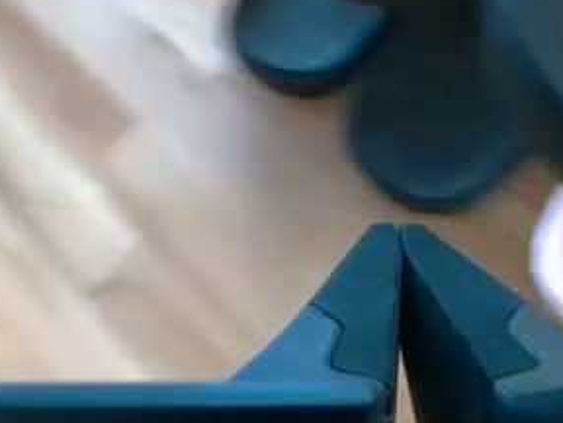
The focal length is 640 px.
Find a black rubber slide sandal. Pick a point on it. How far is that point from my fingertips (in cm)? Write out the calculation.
Where the fingertips would meet: at (404, 251), depth ≈ 10.9 cm
Black rubber slide sandal: at (305, 34), depth ≈ 31.7 cm
Forward = object depth - fingertip depth = 31.7 - 10.9 = 20.8 cm
Right of the fingertips ≈ -2.9 cm
Down from the fingertips ≈ -7.2 cm
Straight-line distance = sqrt(forward^2 + right^2 + down^2) = sqrt(20.8^2 + (-2.9)^2 + (-7.2)^2) = 22.2 cm
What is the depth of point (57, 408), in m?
0.035
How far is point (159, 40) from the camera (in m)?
0.360
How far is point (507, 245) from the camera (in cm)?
28.2
